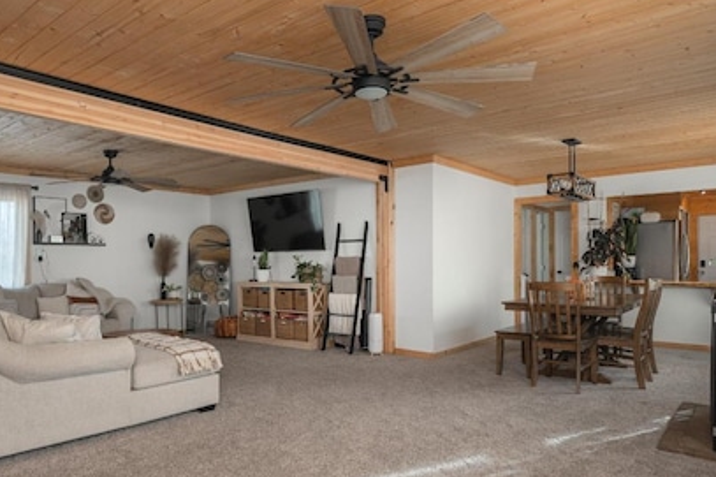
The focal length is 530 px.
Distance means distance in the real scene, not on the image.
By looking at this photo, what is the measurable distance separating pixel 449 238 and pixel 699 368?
3010 mm

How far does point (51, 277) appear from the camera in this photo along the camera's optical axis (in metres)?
7.14

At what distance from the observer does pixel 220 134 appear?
481 centimetres

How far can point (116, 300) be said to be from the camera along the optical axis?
7007mm

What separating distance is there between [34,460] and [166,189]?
20.0 ft

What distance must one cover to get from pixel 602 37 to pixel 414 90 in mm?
1137

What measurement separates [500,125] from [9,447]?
15.1ft

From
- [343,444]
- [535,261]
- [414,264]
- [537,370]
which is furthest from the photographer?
[535,261]

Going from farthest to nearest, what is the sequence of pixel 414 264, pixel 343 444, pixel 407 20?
pixel 414 264
pixel 343 444
pixel 407 20

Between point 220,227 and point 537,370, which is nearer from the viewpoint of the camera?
point 537,370

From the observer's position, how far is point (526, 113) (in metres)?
4.69

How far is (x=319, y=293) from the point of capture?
24.1 feet

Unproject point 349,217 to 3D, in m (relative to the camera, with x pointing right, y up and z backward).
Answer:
(-0.14, 0.29, -7.54)

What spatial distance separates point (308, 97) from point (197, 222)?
18.6 feet

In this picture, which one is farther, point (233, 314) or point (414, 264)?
point (233, 314)

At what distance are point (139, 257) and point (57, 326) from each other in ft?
16.2

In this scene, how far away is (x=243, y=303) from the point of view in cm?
806

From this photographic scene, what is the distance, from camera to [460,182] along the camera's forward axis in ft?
23.4

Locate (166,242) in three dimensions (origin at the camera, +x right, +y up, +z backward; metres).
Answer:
(-3.14, -0.06, -8.52)

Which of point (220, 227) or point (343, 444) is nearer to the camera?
point (343, 444)

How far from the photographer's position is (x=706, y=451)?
11.0 feet

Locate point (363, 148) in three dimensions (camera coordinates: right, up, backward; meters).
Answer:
(0.05, 1.02, -6.16)

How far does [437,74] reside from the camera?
2.62 metres
